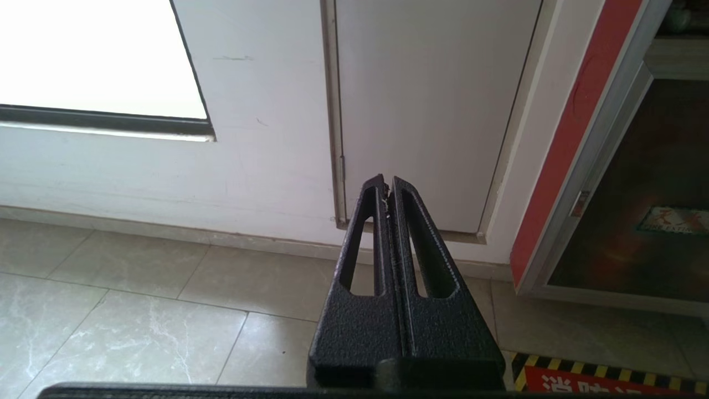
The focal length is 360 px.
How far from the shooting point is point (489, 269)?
55.08 inches

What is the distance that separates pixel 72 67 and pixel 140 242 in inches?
29.68

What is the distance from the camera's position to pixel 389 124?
1115 mm

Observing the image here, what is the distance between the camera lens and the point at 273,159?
1.248 m

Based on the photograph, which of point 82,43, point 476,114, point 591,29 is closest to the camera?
point 591,29

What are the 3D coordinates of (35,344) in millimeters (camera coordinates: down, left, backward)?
(496, 1142, -1279)

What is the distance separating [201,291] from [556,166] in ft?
4.319

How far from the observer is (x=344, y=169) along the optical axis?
1.263m

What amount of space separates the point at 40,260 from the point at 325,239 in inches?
49.82

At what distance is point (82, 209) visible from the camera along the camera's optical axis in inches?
64.76

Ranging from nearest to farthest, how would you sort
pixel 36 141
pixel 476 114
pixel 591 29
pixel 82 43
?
pixel 591 29 < pixel 476 114 < pixel 82 43 < pixel 36 141

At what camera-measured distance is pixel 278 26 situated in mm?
953

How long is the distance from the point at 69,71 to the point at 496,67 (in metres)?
1.407

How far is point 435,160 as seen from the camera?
46.11 inches

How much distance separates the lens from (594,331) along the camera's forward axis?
1.254 metres

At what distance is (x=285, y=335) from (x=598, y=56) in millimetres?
1217

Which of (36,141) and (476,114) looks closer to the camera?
(476,114)

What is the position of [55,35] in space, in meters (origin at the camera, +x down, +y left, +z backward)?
(-0.550, 0.981, -1.174)

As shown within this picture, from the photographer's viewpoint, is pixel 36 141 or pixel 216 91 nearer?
pixel 216 91

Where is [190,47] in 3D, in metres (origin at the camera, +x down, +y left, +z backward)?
(-0.449, 0.476, -1.032)

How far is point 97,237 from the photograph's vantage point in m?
1.667

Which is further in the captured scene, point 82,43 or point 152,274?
point 152,274

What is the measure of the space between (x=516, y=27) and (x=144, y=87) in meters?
1.179
